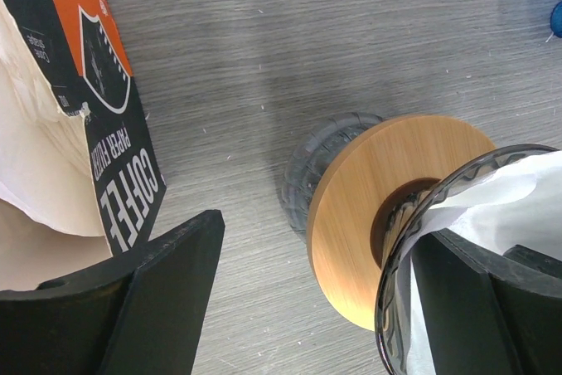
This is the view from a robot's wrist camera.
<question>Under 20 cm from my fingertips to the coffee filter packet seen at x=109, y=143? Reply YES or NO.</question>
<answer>YES</answer>
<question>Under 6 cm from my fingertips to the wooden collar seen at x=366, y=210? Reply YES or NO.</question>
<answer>YES</answer>
